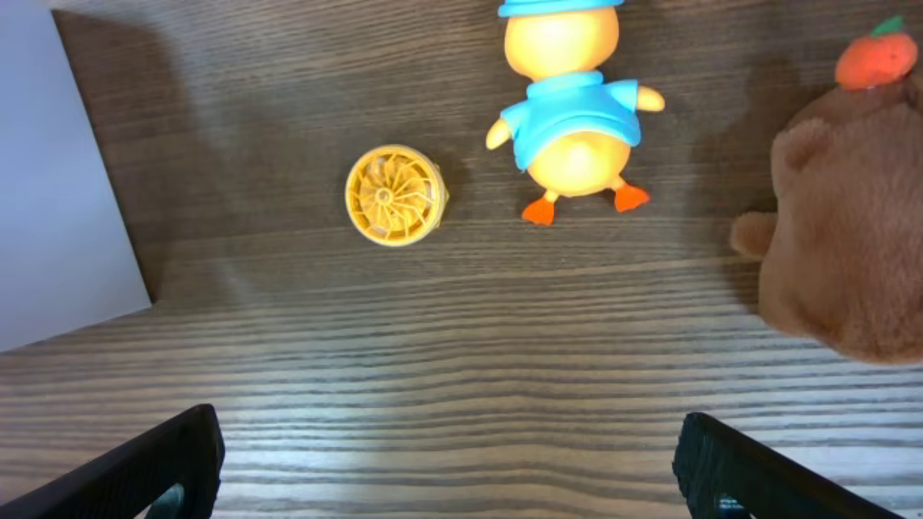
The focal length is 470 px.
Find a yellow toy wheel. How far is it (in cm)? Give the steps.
Position in the image: (395, 186)
Opposite edges: (376, 149), (413, 242)
Size in the image = √((413 - 376)² + (242 - 149)²) = 100 px
Actual size ≈ 5.0 cm
Distance = focal length · actual size / size in the image = 470 · 5.0 / 100 = 23.5 cm
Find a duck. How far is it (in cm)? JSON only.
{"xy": [571, 129], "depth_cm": 19.5}
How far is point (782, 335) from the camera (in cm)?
24.0
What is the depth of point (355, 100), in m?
0.258
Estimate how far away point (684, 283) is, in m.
0.244
